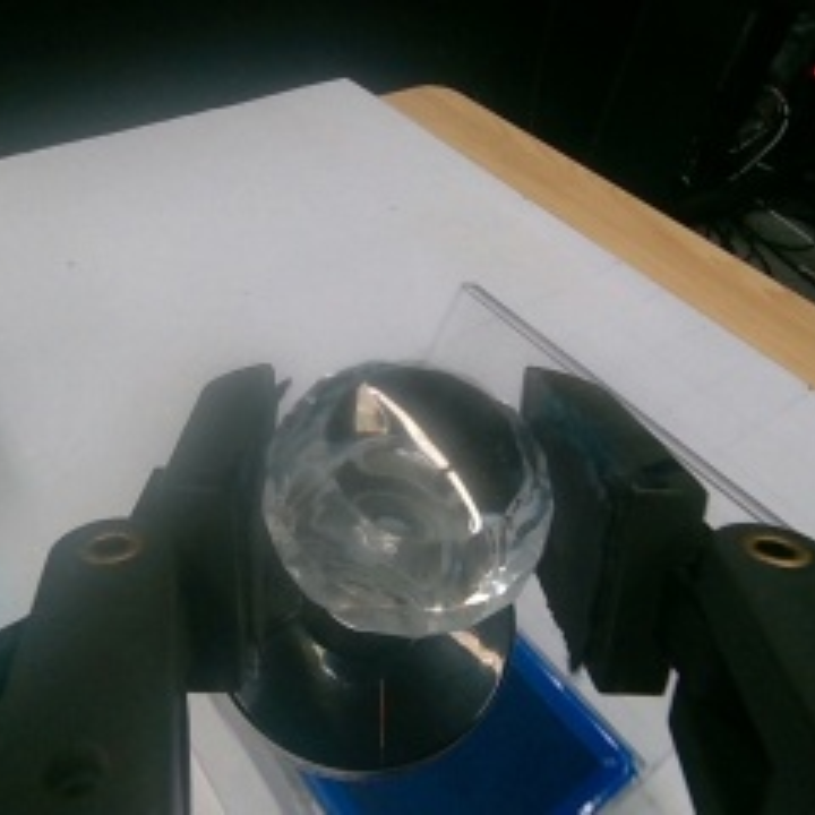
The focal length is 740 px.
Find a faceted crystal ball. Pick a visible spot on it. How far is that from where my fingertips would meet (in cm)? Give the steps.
Where the fingertips would meet: pixel (396, 464), depth ~ 11.2 cm
Faceted crystal ball: pixel (405, 483), depth ~ 8.8 cm
Forward = object depth - fingertip depth = 8.8 - 11.2 = -2.4 cm
Right of the fingertips ~ -0.1 cm
Down from the fingertips ~ 0.1 cm
Straight-line distance = sqrt(forward**2 + right**2 + down**2) = sqrt((-2.4)**2 + (-0.1)**2 + 0.1**2) = 2.4 cm
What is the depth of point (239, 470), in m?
0.081
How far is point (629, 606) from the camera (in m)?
0.080
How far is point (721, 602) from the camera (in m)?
0.068
